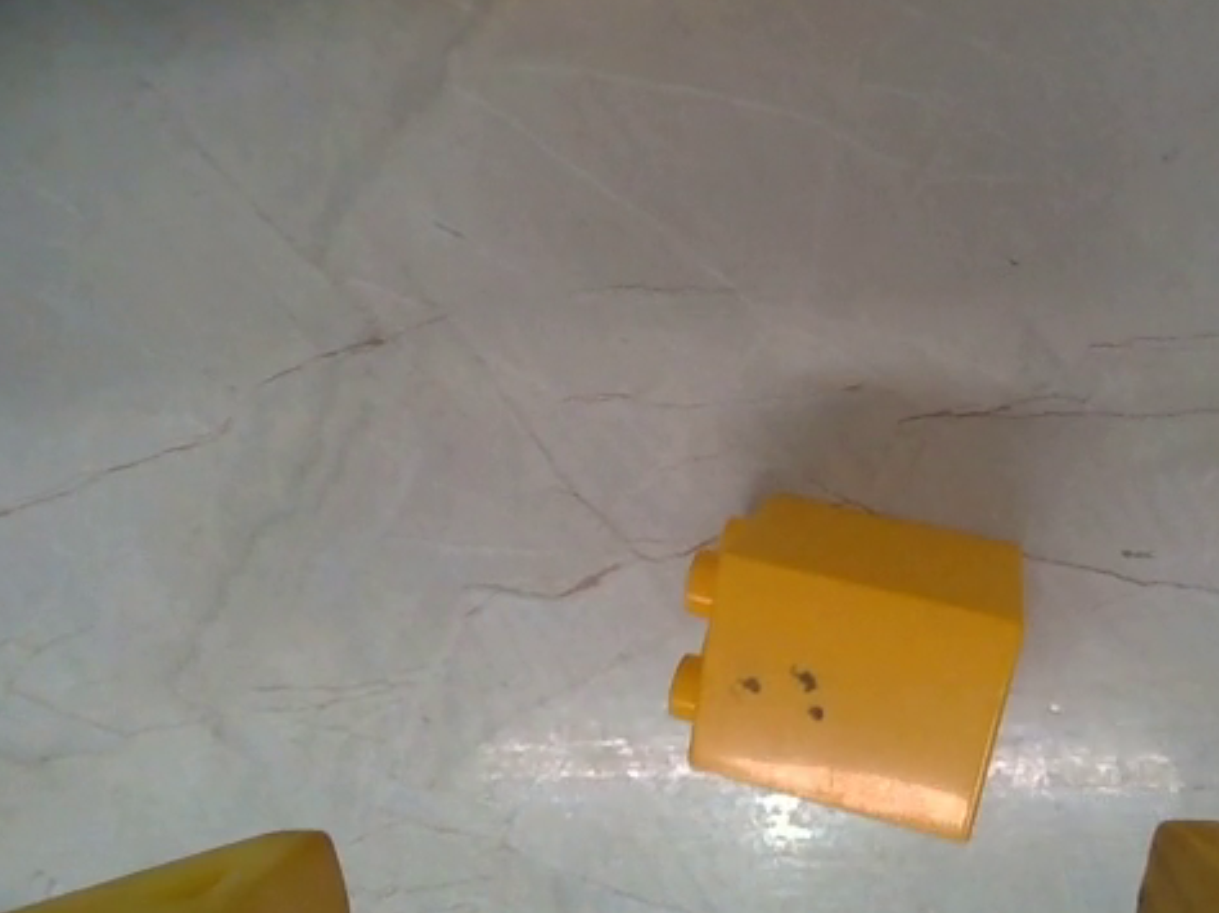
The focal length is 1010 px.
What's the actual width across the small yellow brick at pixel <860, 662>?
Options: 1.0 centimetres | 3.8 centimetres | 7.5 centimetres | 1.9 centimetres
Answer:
3.8 centimetres
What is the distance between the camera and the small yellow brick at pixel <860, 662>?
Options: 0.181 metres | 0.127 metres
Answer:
0.127 metres
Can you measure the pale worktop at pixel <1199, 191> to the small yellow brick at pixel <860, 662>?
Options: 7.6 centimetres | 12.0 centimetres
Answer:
7.6 centimetres
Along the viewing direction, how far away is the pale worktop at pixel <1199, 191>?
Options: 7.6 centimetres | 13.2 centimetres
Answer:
13.2 centimetres
